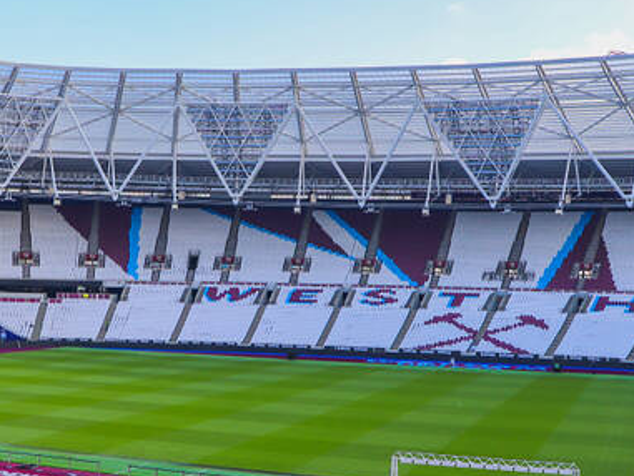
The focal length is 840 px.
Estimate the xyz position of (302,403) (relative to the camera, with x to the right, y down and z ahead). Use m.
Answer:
(-0.68, 7.36, 37.42)

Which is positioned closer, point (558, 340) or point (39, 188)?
point (558, 340)

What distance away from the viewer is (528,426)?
32.7m

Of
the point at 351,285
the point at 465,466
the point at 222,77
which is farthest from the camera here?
the point at 351,285

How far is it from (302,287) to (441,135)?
1755 cm

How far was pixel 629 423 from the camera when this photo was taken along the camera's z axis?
34.2m

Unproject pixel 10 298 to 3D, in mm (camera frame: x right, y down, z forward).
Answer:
(-25764, 5101, 69171)

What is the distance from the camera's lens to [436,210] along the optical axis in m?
74.1

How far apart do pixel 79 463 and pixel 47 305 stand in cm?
4631

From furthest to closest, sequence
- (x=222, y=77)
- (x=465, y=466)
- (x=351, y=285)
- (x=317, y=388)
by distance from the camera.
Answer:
(x=351, y=285) → (x=222, y=77) → (x=317, y=388) → (x=465, y=466)

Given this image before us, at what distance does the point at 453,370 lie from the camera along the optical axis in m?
53.5

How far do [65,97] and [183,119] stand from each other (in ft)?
32.4

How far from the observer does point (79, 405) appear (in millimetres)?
35403

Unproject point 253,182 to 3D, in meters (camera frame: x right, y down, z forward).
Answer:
(-5.40, -4.71, 71.44)

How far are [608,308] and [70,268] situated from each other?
4280 cm

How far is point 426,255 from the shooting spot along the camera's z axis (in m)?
70.8

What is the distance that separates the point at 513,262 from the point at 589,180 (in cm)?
851

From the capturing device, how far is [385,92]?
2289 inches

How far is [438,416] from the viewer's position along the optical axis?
34516 millimetres

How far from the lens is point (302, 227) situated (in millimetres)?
74617

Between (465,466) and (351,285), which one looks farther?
(351,285)

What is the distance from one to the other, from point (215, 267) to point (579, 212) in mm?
30615

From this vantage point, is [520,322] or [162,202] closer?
[520,322]
